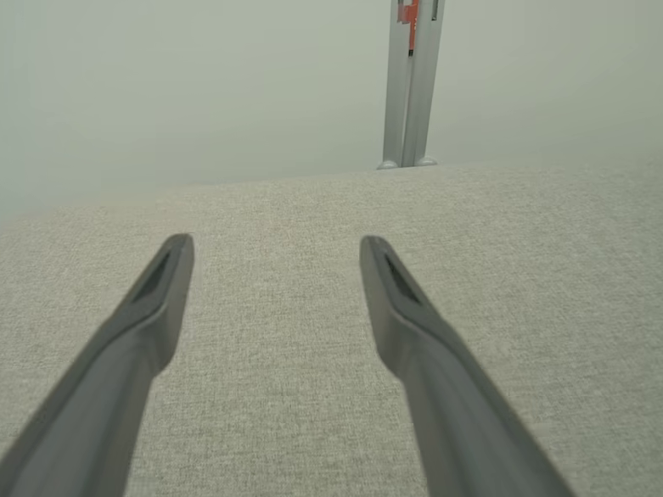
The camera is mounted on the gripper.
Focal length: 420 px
Q: Do you think the point at 289,264 or the point at 343,75 is closer to the camera? Use a full sentence.
A: From the camera's viewpoint, the closer of the point at 289,264 and the point at 343,75 is the point at 289,264.
Q: camera to the point at 300,295 longer than camera to the point at 572,441? Yes or no?
A: yes
Q: Range to the point at 69,16? Use a full sentence.
A: The point at 69,16 appears at a camera distance of 540 millimeters.
Q: How far does the camera sit from the point at 632,182? Answer in a sentence.
A: The camera's distance to the point at 632,182 comes out to 405 millimeters.
